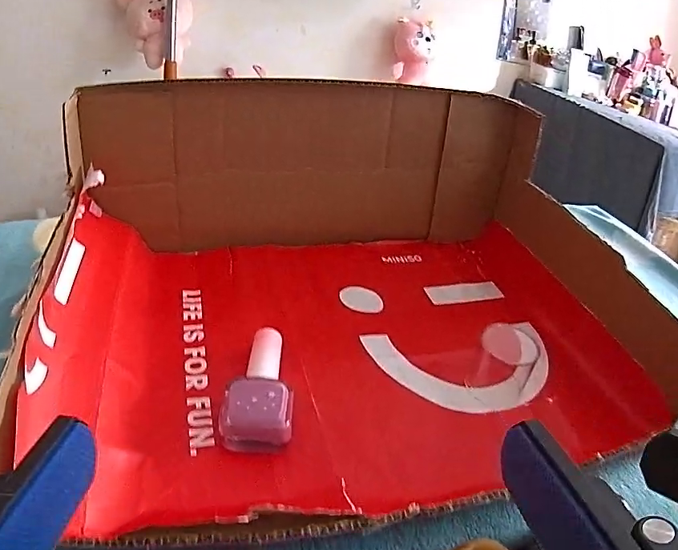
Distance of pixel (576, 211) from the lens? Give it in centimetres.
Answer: 59.0 cm.
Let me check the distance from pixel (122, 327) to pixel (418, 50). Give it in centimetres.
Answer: 130.6 cm.
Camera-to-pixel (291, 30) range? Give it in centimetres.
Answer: 128.2 cm.
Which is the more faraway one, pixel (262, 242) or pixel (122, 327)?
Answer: Pixel (262, 242).
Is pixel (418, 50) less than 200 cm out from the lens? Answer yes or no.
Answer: Yes.
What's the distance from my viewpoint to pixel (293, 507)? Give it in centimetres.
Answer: 20.6 cm.
